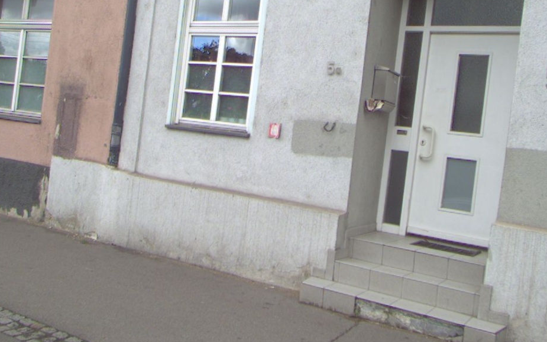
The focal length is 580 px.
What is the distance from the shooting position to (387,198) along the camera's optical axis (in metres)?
6.36

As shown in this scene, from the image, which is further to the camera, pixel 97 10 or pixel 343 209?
pixel 97 10

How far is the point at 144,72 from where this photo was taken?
276 inches

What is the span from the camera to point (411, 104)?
7.41 m

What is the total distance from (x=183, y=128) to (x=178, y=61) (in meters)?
0.80

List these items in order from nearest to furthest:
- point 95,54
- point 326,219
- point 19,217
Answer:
1. point 326,219
2. point 95,54
3. point 19,217

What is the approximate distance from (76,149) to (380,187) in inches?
152

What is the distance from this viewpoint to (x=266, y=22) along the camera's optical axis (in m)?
6.15

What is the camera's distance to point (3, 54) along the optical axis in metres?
8.50

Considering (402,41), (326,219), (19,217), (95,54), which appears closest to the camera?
(326,219)

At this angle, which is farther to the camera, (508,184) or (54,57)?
(54,57)

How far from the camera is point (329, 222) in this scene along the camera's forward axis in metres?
5.56

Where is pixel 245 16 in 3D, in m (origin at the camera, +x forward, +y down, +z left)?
(6.78, -1.74, 0.34)

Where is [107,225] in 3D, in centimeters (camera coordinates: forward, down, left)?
(704, 64, 202)

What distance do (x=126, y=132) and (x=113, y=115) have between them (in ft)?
0.86

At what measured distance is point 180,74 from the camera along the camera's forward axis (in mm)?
6835

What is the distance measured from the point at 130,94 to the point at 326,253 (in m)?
3.17

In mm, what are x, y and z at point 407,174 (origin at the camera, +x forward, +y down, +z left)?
(7546, 35, -1712)

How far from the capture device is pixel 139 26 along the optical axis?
7.05 metres

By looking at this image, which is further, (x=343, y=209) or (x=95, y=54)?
(x=95, y=54)

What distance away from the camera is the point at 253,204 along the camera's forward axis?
5988 mm

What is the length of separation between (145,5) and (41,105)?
2294 millimetres

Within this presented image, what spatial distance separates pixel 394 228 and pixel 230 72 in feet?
8.27
